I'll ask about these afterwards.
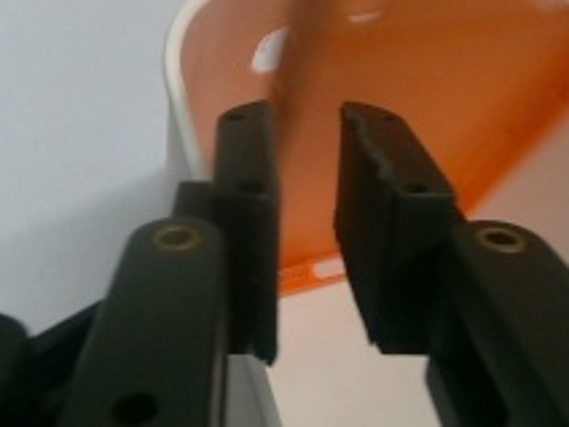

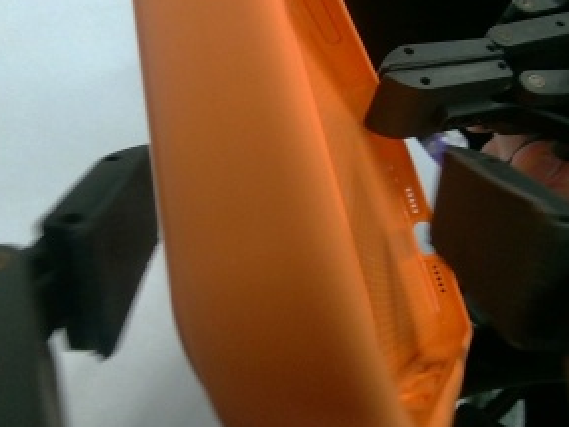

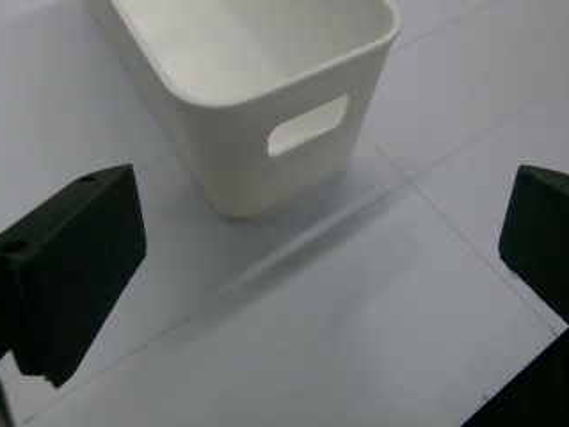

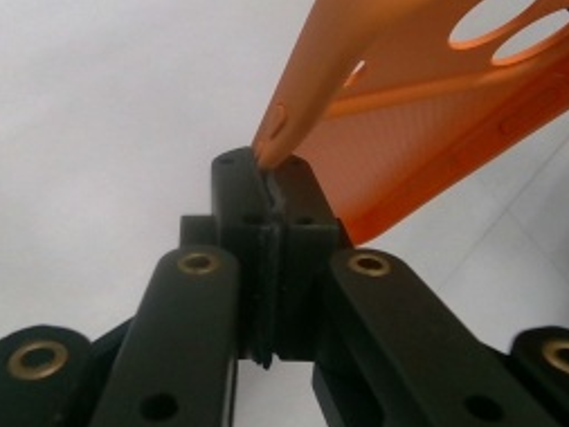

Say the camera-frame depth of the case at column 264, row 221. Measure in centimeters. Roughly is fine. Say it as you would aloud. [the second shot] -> five centimetres
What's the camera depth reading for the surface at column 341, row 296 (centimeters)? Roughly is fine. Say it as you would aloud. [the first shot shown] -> twenty centimetres
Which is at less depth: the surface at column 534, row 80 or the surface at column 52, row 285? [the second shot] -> the surface at column 52, row 285
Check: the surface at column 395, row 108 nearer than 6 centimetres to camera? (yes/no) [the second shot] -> no
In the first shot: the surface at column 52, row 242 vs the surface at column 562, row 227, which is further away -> the surface at column 52, row 242
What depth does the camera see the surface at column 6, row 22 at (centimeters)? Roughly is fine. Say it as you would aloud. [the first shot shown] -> twenty centimetres
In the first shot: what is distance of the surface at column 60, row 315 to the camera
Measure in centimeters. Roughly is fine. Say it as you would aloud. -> eighteen centimetres
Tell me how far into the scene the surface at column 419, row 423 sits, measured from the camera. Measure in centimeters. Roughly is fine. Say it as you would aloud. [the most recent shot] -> five centimetres
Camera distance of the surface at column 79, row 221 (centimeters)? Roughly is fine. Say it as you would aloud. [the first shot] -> nineteen centimetres
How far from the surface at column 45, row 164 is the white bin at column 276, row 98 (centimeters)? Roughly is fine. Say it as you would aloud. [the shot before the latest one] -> seventeen centimetres
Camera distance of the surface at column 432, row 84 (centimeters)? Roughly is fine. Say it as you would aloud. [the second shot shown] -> twelve centimetres
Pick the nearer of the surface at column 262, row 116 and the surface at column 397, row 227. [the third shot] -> the surface at column 262, row 116
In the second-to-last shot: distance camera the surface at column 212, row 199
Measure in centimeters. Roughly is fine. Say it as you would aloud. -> twenty centimetres
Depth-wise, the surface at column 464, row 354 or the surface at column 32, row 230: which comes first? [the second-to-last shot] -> the surface at column 32, row 230
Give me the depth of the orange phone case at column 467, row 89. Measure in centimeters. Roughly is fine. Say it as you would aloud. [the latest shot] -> fourteen centimetres
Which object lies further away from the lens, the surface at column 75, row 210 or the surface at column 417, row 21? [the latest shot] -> the surface at column 75, row 210
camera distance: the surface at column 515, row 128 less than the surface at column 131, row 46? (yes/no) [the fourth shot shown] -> yes
